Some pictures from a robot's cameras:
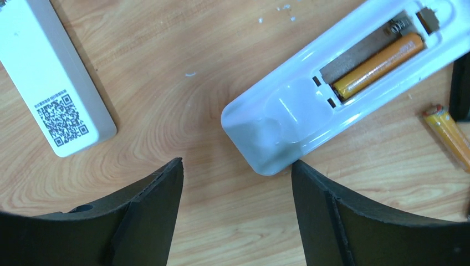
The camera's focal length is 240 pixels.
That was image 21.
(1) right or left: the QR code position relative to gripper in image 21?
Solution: left
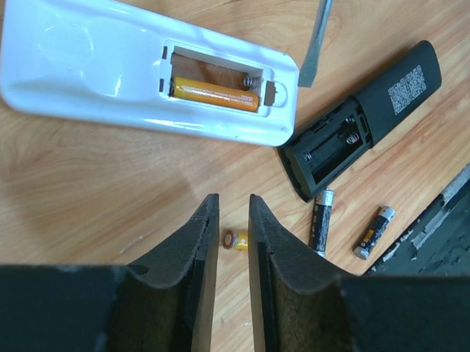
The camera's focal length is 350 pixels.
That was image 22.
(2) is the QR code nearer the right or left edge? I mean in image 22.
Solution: right
